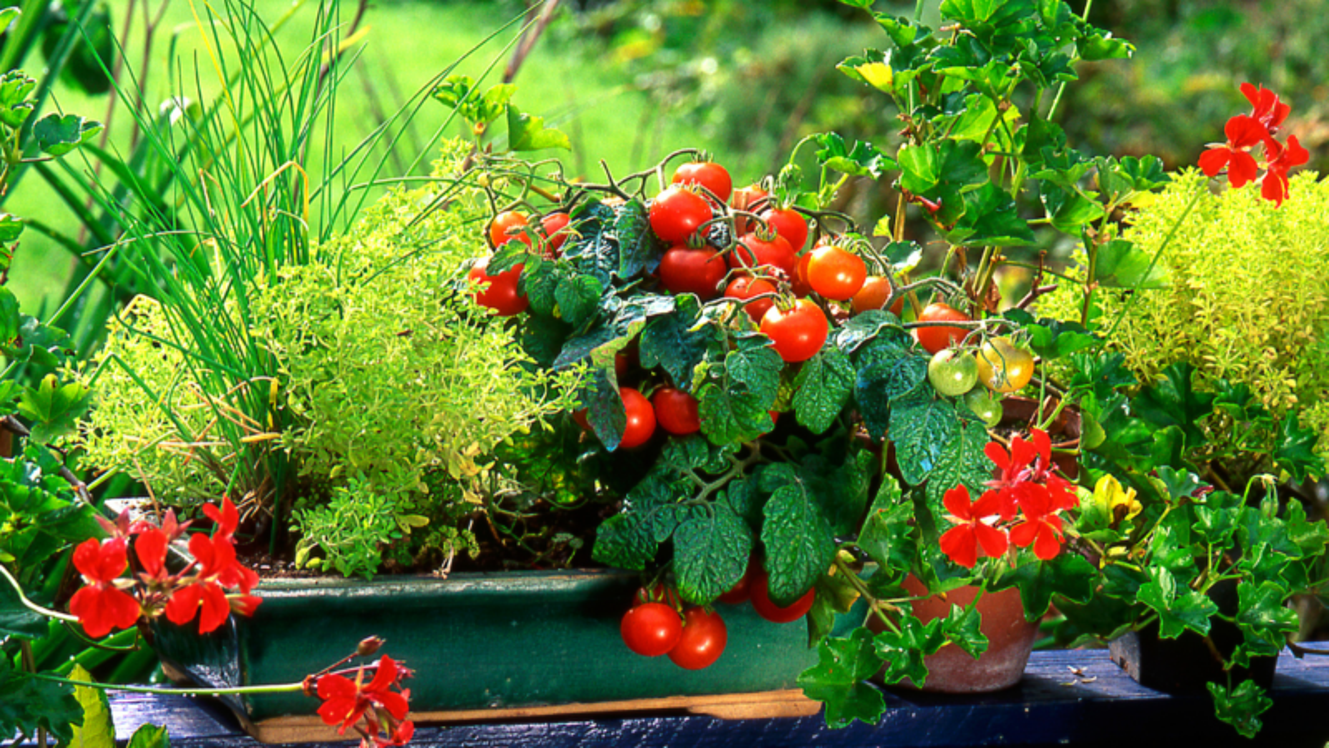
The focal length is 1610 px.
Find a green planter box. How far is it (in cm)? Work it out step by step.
Location: (474, 642)
Endpoints: (155, 642), (813, 652)
Size in the image = sqrt((813 - 155)^2 + (652 - 642)^2) = 658 px
True size ≈ 39.3 cm
Depth = focal length * true size / size in the image = 1610 * 39.3 / 658 = 96.2 cm
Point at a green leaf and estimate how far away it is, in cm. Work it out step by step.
Location: (794, 542)
Endpoints: (789, 604), (796, 481)
Size in the image = sqrt((796 - 789)^2 + (604 - 481)^2) = 123 px
True size ≈ 7.2 cm
Depth = focal length * true size / size in the image = 1610 * 7.2 / 123 = 94.2 cm
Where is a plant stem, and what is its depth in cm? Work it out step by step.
Location: (173, 690)
Endpoints: (34, 677), (299, 690)
Size in the image = sqrt((299 - 34)^2 + (690 - 677)^2) = 265 px
True size ≈ 13.8 cm
Depth = focal length * true size / size in the image = 1610 * 13.8 / 265 = 83.8 cm
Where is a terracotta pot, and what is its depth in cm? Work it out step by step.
Location: (992, 627)
Endpoints: (872, 617), (1027, 659)
Size in the image = sqrt((1027 - 872)^2 + (659 - 617)^2) = 161 px
True size ≈ 10.7 cm
Depth = focal length * true size / size in the image = 1610 * 10.7 / 161 = 107.0 cm
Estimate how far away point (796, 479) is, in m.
0.965
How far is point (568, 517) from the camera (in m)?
1.057
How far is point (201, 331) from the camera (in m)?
0.990
